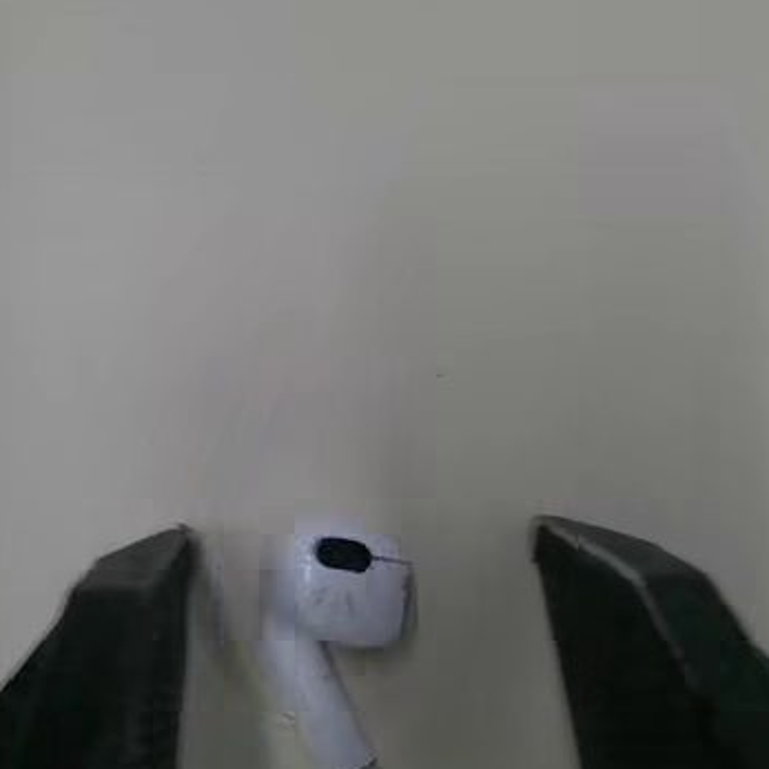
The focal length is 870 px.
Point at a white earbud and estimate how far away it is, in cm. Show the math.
Position in the image: (335, 579)
Opposite edges: (314, 762), (344, 527)
Apparent size = sqrt((344 - 314)^2 + (762 - 527)^2) = 237 px
Real size ≈ 2.7 cm
Distance = focal length * real size / apparent size = 870 * 2.7 / 237 = 9.9 cm
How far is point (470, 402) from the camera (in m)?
0.103
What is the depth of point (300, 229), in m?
0.105
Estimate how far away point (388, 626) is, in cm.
9.7
